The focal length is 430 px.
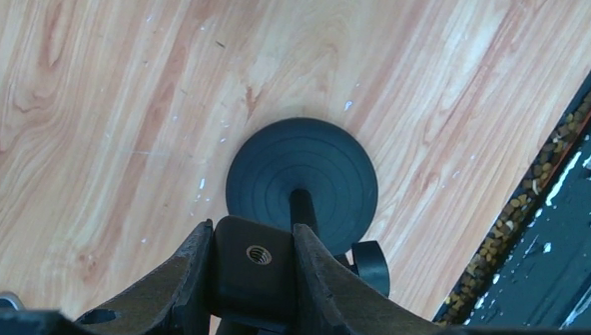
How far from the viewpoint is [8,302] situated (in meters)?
0.35

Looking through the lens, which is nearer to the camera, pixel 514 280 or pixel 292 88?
pixel 292 88

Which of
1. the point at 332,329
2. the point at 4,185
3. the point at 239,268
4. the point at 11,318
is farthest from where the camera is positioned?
the point at 4,185

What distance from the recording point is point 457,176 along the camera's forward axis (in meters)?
0.33

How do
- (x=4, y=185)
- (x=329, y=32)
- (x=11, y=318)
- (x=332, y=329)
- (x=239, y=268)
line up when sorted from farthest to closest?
(x=4, y=185), (x=329, y=32), (x=239, y=268), (x=332, y=329), (x=11, y=318)

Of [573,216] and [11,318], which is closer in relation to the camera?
[11,318]

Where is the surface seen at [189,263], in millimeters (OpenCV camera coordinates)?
(-26, 23, 101)

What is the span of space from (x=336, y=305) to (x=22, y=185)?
0.35 meters

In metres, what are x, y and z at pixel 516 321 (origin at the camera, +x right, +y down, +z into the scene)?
(0.172, 0.121, 0.348)

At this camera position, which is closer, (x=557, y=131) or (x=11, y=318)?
(x=11, y=318)

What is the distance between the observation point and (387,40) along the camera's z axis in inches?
12.29

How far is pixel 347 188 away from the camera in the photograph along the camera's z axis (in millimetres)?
317

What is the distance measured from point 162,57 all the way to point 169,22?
26 mm

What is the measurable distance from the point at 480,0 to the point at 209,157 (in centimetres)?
22.0

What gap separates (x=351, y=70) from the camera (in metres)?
0.32

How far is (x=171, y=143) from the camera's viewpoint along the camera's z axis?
32.9 centimetres

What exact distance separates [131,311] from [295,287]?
2.10 inches

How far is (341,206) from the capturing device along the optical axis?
31.9 cm

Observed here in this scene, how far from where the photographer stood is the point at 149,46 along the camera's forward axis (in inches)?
12.46

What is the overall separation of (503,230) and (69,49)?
14.27 inches

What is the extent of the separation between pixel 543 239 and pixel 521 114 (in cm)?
9.6

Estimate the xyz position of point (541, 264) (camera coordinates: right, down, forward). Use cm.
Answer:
(18.5, 7.4, 33.9)

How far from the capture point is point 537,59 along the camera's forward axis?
0.31 meters
